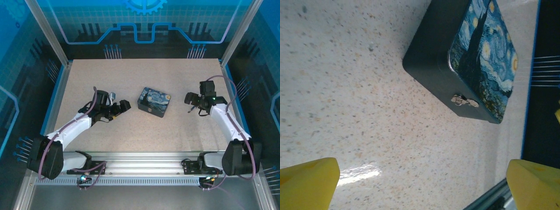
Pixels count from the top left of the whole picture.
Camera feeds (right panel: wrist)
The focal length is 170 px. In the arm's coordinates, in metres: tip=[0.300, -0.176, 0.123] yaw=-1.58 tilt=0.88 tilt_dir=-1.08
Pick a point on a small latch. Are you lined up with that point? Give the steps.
Small latch: pixel (464, 101)
Where the gripper would land if lowered vertically: (342, 131)
Offset right in the image: about 0.142 m
Offset up in the image: about 0.025 m
Image right, in the arm's axes = (cos(yaw), sin(yaw)) = (cos(-1.58), sin(-1.58)) = (-0.009, -1.000)
Image up, in the arm's axes = (-sin(yaw), cos(yaw)) = (1.000, -0.009)
Move = offset right * image right + offset up * image up = 0.142 * (-0.009, -1.000) + 0.025 * (1.000, -0.009) = (0.024, -0.142) m
New position = tip + move = (0.300, -0.176) + (0.024, -0.142) = (0.324, -0.318) m
Length of the move = sqrt(0.024^2 + (-0.142)^2) = 0.144 m
Lined up (within 0.02 m)? 0.144 >= 0.02, so no
